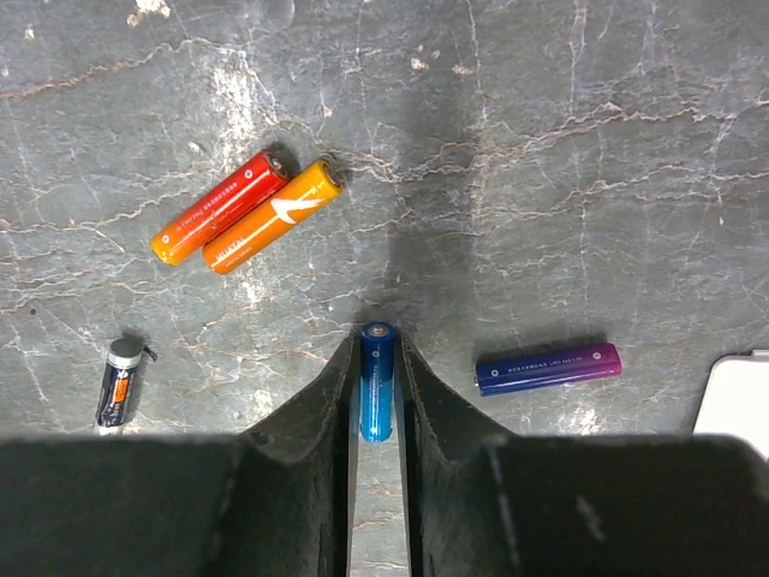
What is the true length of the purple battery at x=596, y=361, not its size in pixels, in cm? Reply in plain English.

Around 4.2 centimetres long.

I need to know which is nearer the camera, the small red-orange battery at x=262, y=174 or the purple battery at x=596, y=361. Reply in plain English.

Looks like the small red-orange battery.

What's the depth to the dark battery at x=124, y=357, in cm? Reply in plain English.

Estimated at 14.6 centimetres.

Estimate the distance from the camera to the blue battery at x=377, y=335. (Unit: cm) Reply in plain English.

14.2 centimetres, roughly.

